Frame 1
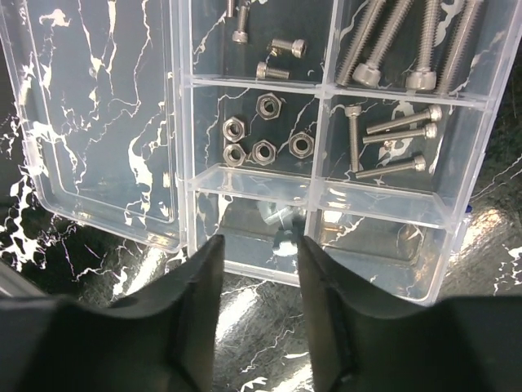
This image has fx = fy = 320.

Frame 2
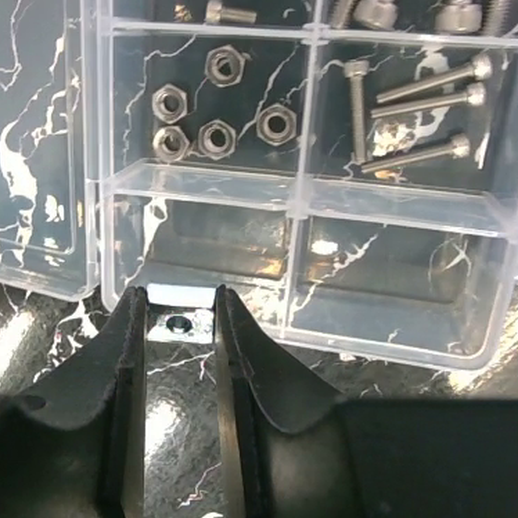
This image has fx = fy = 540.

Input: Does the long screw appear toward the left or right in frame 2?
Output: Right.
